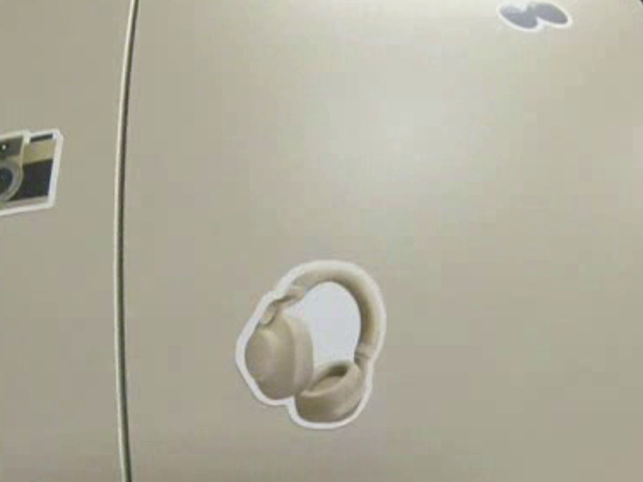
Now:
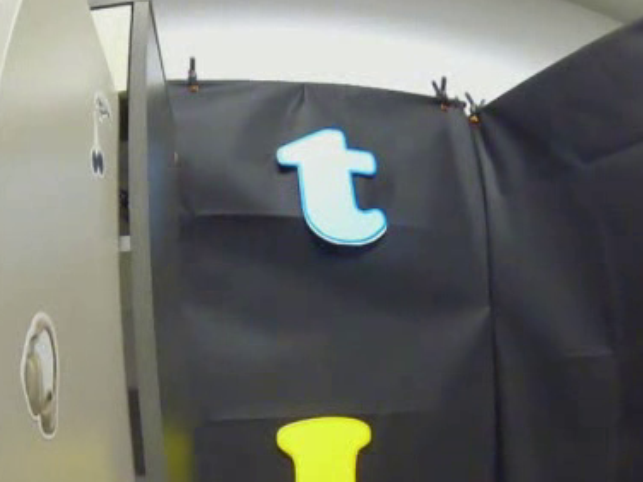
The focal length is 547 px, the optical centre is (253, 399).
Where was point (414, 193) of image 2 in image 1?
out of view
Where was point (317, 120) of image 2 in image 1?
hidden
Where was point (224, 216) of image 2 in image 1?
hidden
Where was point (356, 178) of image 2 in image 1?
hidden
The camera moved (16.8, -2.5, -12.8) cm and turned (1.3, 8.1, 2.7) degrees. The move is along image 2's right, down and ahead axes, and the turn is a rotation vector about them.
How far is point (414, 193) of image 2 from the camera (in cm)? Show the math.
In image 1: out of view, so can't triangulate
Depth by eye: about 106.0 cm
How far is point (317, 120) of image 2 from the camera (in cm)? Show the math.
In image 1: hidden, so can't triangulate
Depth by eye: about 104.2 cm
